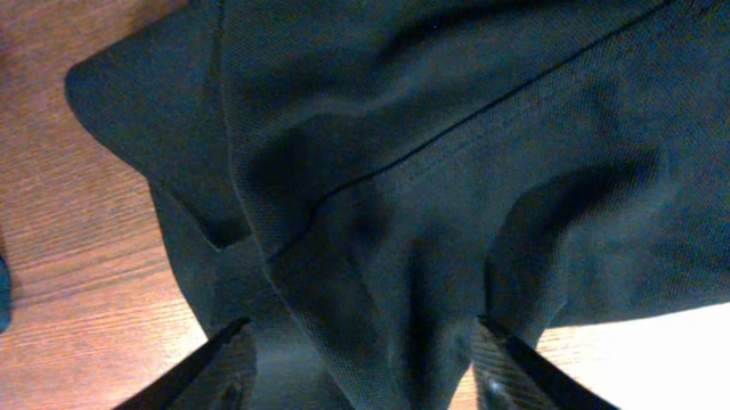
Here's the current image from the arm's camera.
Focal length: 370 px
Alignment to the garment near x=404, y=154, two components please: lateral and vertical.
15 mm to the right / 28 mm up.

Camera-to-garment near x=404, y=154 range?
139 mm.

